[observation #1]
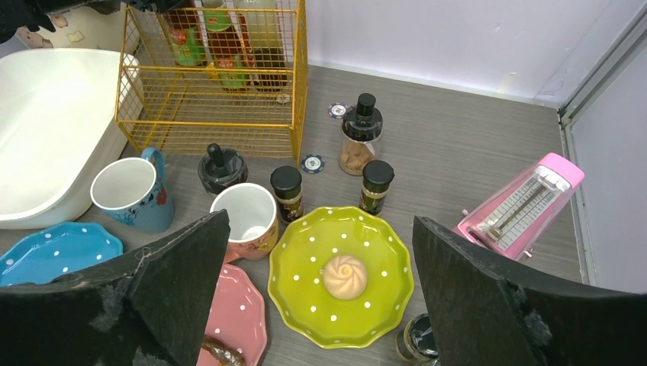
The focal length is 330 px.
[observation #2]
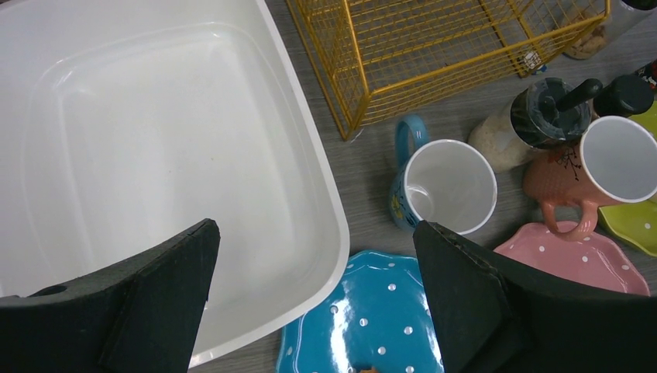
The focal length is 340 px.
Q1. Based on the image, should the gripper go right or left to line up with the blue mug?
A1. right

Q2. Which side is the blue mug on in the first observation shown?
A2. left

